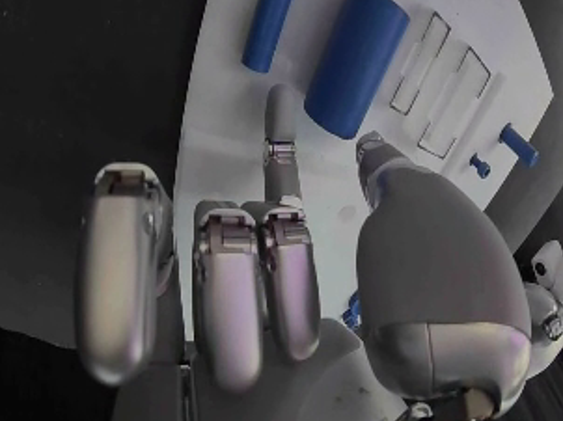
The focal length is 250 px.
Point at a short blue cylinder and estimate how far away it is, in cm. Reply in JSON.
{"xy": [366, 36], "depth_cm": 10.4}
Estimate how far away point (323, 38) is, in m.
0.127
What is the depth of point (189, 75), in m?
0.119
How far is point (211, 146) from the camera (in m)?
0.124
